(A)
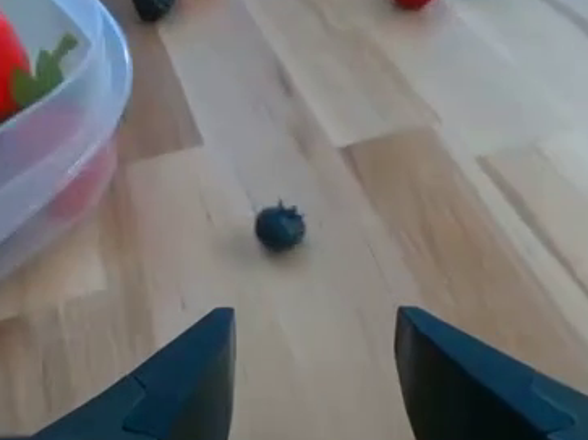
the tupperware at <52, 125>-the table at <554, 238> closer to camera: the tupperware
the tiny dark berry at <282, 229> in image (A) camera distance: 16.0 centimeters
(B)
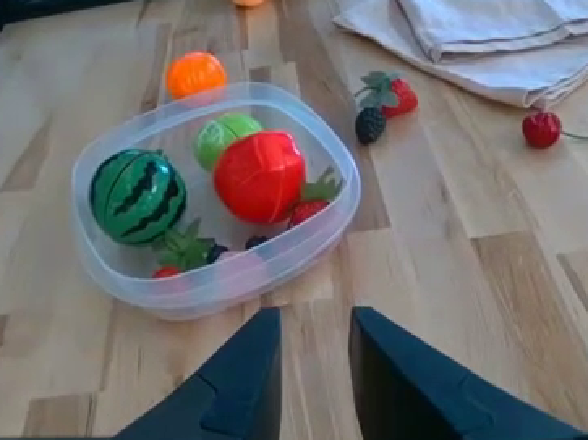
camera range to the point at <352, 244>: 32.9 centimeters
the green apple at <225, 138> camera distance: 35.0 centimeters
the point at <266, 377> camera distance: 7.5 centimeters
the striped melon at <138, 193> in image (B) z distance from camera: 30.1 centimeters
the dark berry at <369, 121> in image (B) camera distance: 39.0 centimeters
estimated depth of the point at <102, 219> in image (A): 16.9 centimeters
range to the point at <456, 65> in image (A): 22.2 centimeters
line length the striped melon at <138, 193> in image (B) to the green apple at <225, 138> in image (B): 7.7 centimeters
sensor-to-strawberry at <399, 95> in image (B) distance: 40.2 centimeters
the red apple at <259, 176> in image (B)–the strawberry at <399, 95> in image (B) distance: 15.3 centimeters
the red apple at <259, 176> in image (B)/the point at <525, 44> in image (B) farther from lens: the point at <525, 44> in image (B)
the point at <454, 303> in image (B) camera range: 28.9 centimeters
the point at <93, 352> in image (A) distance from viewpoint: 14.0 centimeters
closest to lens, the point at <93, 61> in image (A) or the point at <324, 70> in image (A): the point at <93, 61> in image (A)
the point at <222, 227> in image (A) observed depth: 16.7 centimeters
